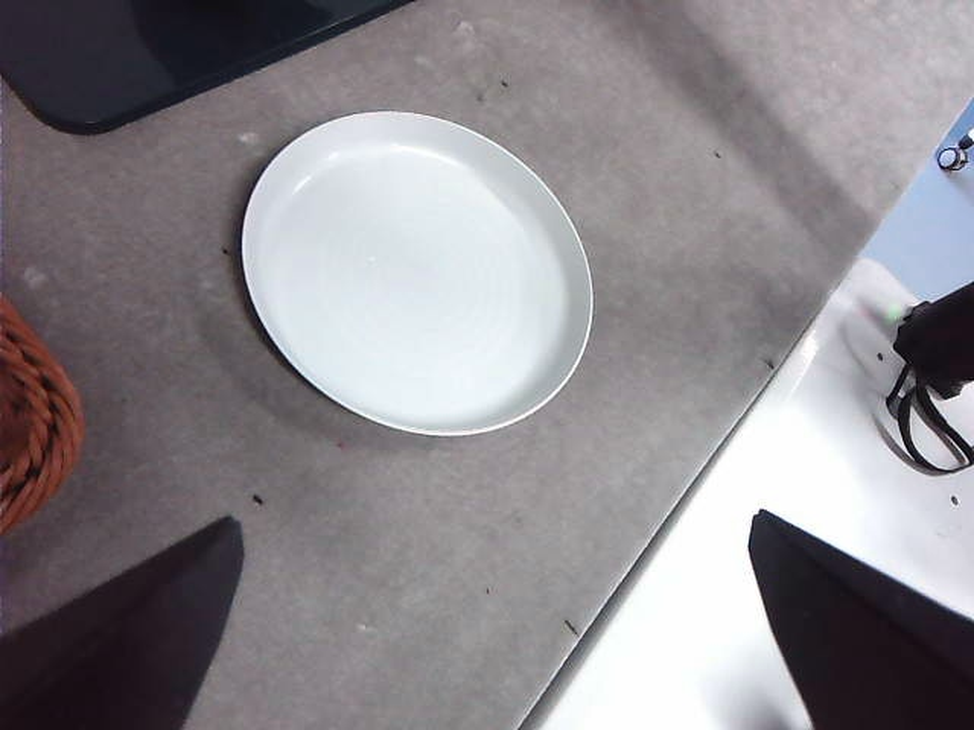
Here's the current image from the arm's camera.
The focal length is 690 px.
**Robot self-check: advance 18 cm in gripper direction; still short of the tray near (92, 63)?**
yes

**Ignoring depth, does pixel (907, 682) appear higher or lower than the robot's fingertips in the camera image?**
Lower.

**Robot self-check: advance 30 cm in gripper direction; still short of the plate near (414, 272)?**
no

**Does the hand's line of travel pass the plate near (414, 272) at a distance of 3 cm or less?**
no

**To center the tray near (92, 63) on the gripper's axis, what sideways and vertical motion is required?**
8.0 in left, 3.6 in up.

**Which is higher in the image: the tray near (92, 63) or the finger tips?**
The tray near (92, 63).

